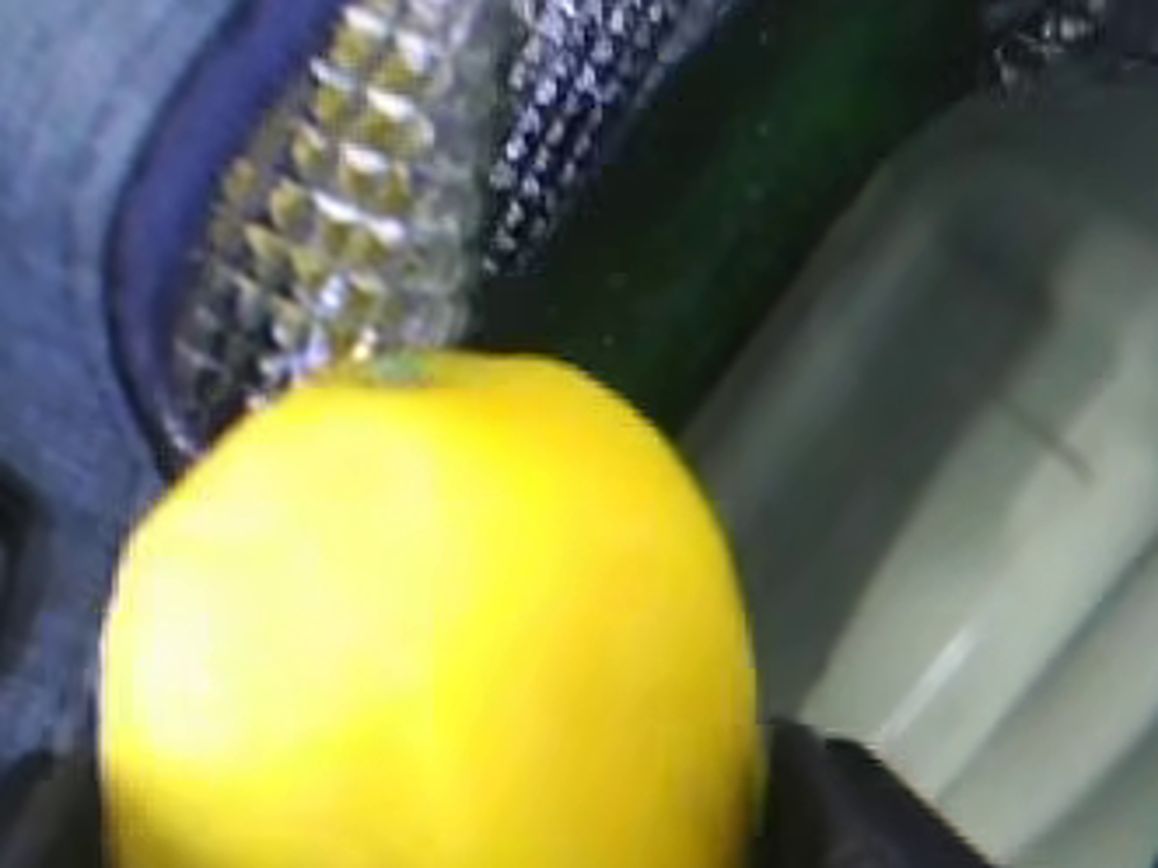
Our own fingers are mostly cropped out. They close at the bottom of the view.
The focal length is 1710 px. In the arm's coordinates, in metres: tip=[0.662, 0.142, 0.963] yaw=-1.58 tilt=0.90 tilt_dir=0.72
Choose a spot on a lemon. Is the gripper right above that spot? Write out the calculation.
Lemon: pixel (428, 852)
Where the gripper would land: (424, 853)
Gap right in the image ≈ 0.013 m
Gap up in the image ≈ 0.000 m
Image right, in the arm's axes = (cos(yaw), sin(yaw)) = (cos(-1.58), sin(-1.58)) = (-0.009, -1.000)
Image up, in the arm's axes = (-sin(yaw), cos(yaw)) = (1.000, -0.009)
Move = gap right × image right + gap up × image up = 0.013 × (-0.009, -1.000) + 0.000 × (1.000, -0.009) = (0.000, -0.013) m
Target = tip + move = (0.662, 0.142) + (0.000, -0.013) = (0.662, 0.129) m
Length of the move = √(0.000² + (-0.013)²) = 0.013 m
Lined up (within 0.02 m)? 0.013 < 0.02, so yes
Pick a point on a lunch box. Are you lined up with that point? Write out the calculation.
Lunch box: pixel (1030, 561)
Where the gripper would land: (424, 853)
Gap right in the image ≈ 0.020 m
Gap up in the image ≈ 0.026 m
Image right, in the arm's axes = (cos(yaw), sin(yaw)) = (cos(-1.58), sin(-1.58)) = (-0.009, -1.000)
Image up, in the arm's axes = (-sin(yaw), cos(yaw)) = (1.000, -0.009)
Move = gap right × image right + gap up × image up = 0.020 × (-0.009, -1.000) + 0.026 × (1.000, -0.009) = (0.026, -0.020) m
Target = tip + move = (0.662, 0.142) + (0.026, -0.020) = (0.688, 0.122) m
Length of the move = √(0.026² + (-0.020)²) = 0.033 m
Lined up (within 0.02 m)? 0.033 ≥ 0.02, so no
